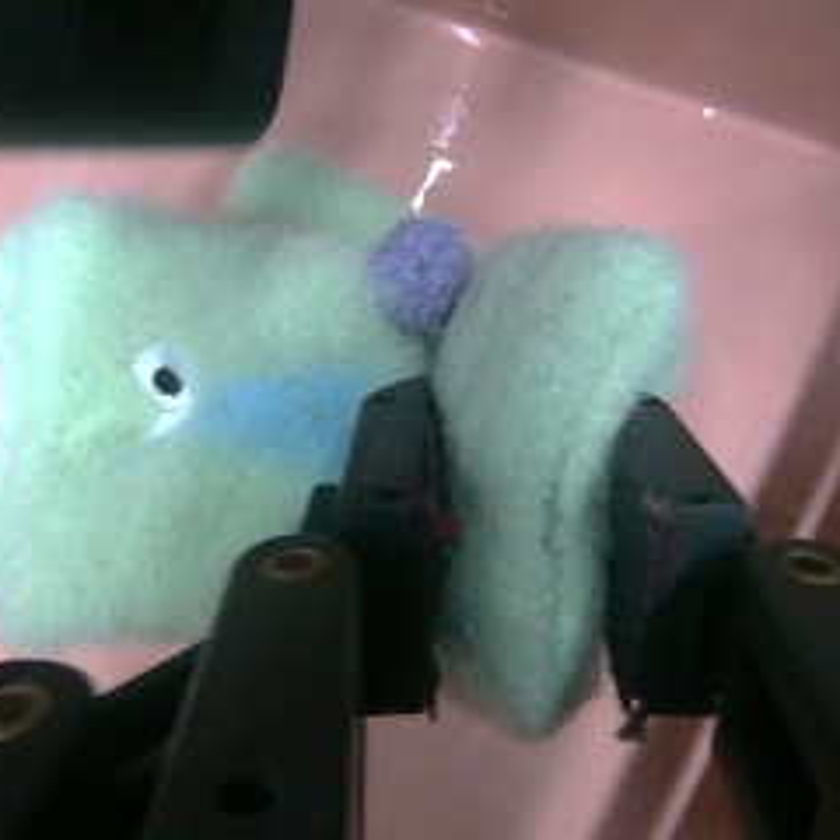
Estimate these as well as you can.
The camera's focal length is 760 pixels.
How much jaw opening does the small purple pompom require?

Roughly 12 mm.

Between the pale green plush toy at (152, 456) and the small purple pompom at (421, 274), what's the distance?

Roughly 41 mm.

